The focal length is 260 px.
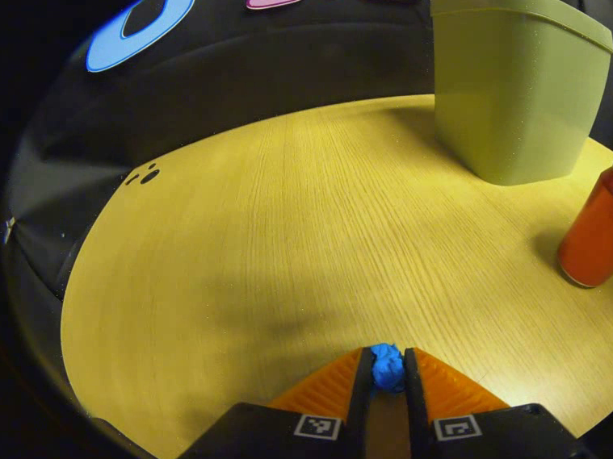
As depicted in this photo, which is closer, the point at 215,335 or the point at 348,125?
the point at 215,335

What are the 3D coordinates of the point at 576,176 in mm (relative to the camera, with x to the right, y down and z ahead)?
(378, -100, 213)

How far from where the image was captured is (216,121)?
54.7 centimetres

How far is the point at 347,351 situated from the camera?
155 millimetres

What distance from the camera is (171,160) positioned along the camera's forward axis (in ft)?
1.81

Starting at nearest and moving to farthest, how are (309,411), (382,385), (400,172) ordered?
(309,411) < (382,385) < (400,172)

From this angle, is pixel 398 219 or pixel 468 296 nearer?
pixel 468 296

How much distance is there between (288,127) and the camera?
495 mm

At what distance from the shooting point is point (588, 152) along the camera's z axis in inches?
9.81

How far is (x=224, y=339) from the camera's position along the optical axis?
0.19 metres

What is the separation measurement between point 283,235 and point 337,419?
8.09 inches

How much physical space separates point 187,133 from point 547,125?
27.16 inches

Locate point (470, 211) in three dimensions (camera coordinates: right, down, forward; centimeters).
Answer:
(16.0, -2.2, 21.8)

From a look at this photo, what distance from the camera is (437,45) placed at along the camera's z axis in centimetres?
23.4

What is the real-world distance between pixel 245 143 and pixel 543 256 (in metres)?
0.52

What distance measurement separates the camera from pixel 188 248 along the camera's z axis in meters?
0.28

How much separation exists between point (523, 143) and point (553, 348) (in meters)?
0.23

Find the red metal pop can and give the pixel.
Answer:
(610, 223)
